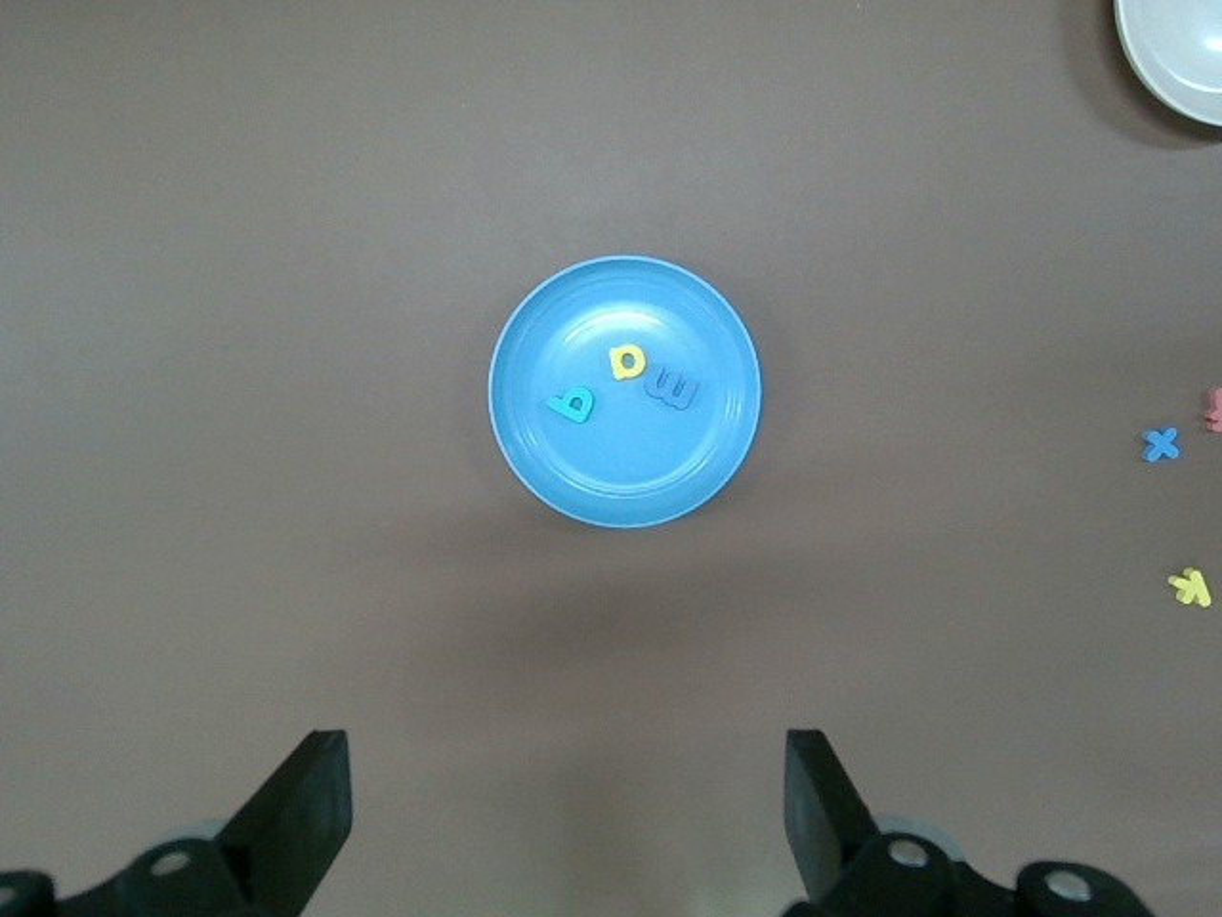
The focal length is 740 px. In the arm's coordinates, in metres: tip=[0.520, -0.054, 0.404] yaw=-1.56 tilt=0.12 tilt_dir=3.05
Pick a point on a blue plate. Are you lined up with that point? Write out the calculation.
Blue plate: pixel (631, 449)
Going straight down, the gripper lands at: (609, 436)
Gap right in the picture ≈ 0.016 m
Gap up in the picture ≈ -0.011 m
Picture right, in the arm's axes = (cos(yaw), sin(yaw)) = (cos(-1.56), sin(-1.56)) = (0.011, -1.000)
Picture up, in the arm's axes = (-sin(yaw), cos(yaw)) = (1.000, 0.011)
Move = gap right · picture right + gap up · picture up = 0.016 · (0.011, -1.000) + (-0.011) · (1.000, 0.011) = (-0.011, -0.016) m
New position = tip + move = (0.520, -0.054) + (-0.011, -0.016) = (0.509, -0.070) m
Length of the move = √((-0.011)² + (-0.016)²) = 0.019 m
Lined up (within 0.02 m)? 0.019 < 0.02, so yes
